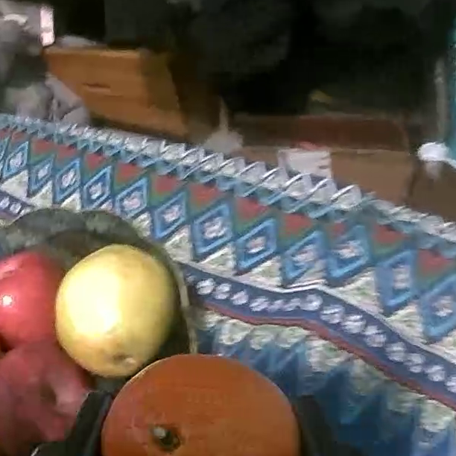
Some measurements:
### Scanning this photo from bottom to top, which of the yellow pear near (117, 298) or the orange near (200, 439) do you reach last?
The yellow pear

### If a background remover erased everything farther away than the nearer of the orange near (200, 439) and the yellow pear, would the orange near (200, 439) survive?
Yes

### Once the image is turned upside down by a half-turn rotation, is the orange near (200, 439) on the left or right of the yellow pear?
Left

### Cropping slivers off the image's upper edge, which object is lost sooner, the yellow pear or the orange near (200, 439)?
The yellow pear

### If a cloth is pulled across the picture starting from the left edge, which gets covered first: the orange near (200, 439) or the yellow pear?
The yellow pear

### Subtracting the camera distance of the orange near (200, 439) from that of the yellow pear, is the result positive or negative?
Positive

